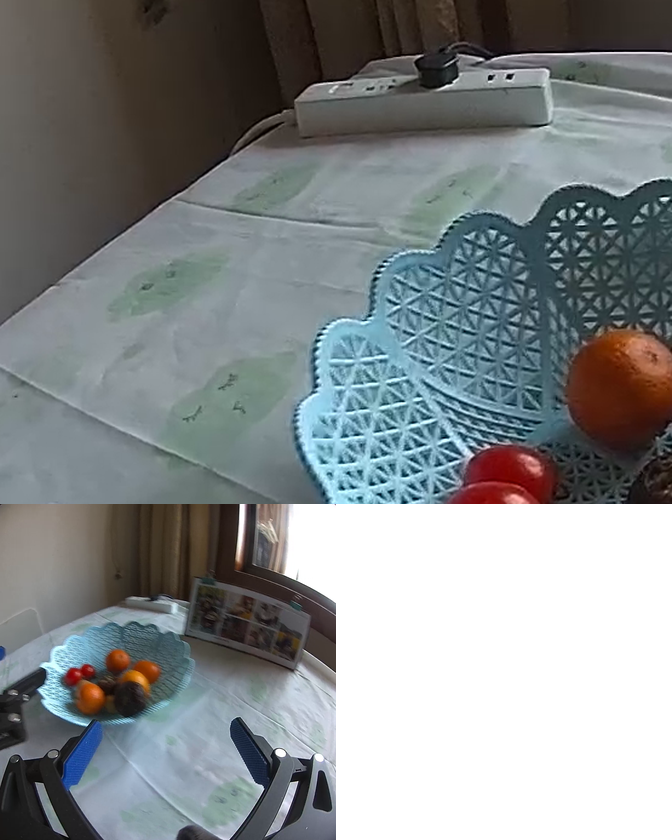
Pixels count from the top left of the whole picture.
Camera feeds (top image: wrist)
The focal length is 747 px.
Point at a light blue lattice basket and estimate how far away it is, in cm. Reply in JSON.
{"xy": [489, 302], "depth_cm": 27.7}
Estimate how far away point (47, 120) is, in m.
0.689
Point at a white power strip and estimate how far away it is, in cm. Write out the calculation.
Location: (426, 98)
Edges: (293, 109), (553, 95)
Span in pixels = √((553 - 293)² + (109 - 95)²) = 260 px
True span ≈ 19.1 cm
Depth = focal length × true span / span in pixels = 747 × 19.1 / 260 = 54.9 cm
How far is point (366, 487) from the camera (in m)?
0.206
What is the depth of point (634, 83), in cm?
52.5
